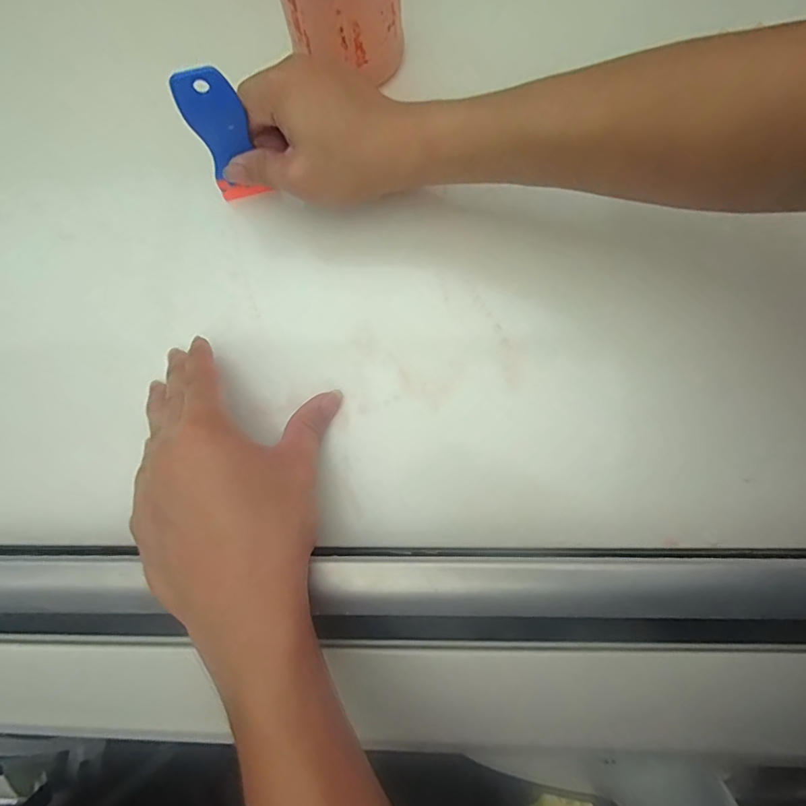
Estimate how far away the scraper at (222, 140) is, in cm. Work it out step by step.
Edge pixels: (191, 68), (255, 195)
Actual size ≈ 9.2 cm
Size in the image = √((255 - 191)² + (195 - 68)²) = 142 px
Focal length ≈ 510 px
Depth = focal length · actual size / size in the image = 510 · 9.2 / 142 = 33.0 cm
